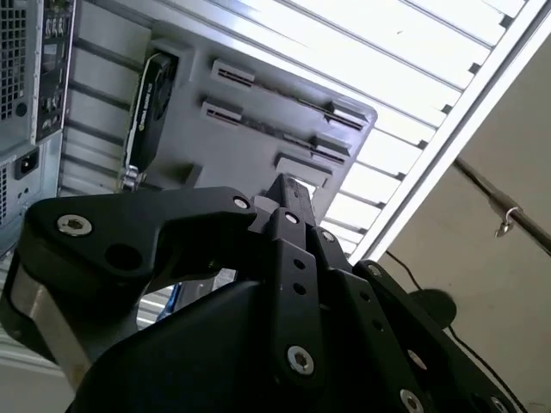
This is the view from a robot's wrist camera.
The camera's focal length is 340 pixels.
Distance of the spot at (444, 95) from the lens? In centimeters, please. 32.2 cm
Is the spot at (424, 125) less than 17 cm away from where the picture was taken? no
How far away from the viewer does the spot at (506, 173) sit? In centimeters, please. 125.9 cm
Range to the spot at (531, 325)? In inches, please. 67.3 in
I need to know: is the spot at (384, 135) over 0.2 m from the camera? yes
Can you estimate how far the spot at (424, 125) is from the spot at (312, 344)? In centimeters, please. 32.3 cm
